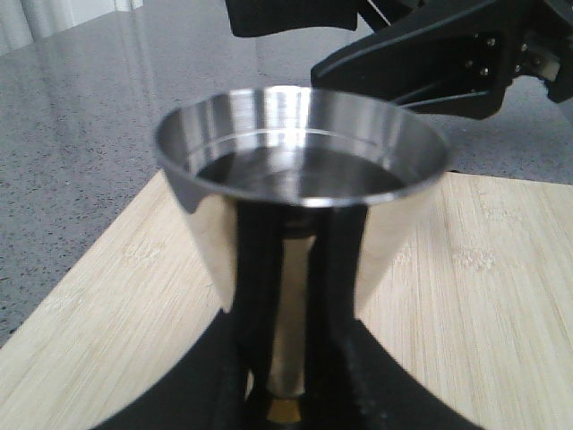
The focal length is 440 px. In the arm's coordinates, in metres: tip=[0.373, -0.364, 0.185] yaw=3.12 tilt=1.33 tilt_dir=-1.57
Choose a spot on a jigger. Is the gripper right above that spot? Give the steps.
Jigger: pixel (301, 185)
Going straight down, the gripper lands at: (285, 322)
Error right in the picture ≈ 0.005 m
Error up in the picture ≈ 0.003 m
Picture right, in the arm's axes = (cos(yaw), sin(yaw)) = (cos(3.12), sin(3.12)) = (-1.000, 0.022)
Picture up, in the arm's axes = (-sin(yaw), cos(yaw)) = (-0.022, -1.000)
Move = error right · picture right + error up · picture up = 0.005 · (-1.000, 0.022) + 0.003 · (-0.022, -1.000) = (-0.005, -0.003) m
Goal = tip + move = (0.373, -0.364) + (-0.005, -0.003) = (0.368, -0.367) m
Length of the move = √((-0.005)² + (-0.003)²) = 0.006 m
Lined up (within 0.02 m)? 0.006 < 0.02, so yes
